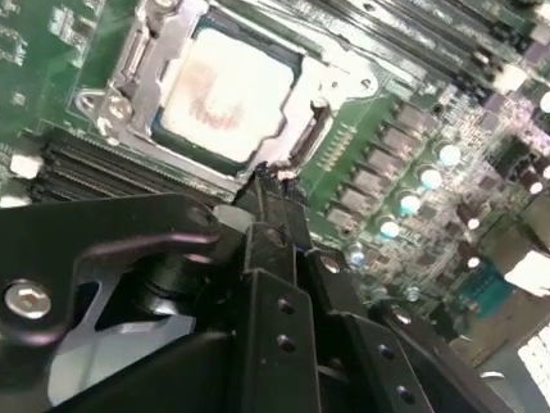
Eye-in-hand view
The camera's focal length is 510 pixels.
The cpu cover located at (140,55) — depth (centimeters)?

The distance from the camera to the cpu cover located at (140,55) is 19 centimeters.

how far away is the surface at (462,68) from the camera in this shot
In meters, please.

The surface at (462,68) lies at roughly 0.20 meters from the camera.

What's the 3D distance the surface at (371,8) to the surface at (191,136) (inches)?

The 3D distance between the surface at (371,8) and the surface at (191,136) comes to 3 inches.

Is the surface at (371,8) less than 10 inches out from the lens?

Yes.

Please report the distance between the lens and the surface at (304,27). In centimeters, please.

The depth of the surface at (304,27) is 19 centimeters.

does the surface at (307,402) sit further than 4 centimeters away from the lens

Yes.

